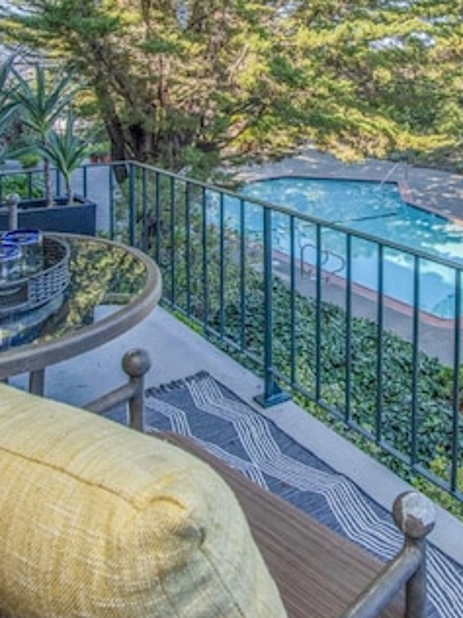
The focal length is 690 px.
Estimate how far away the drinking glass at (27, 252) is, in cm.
202.1
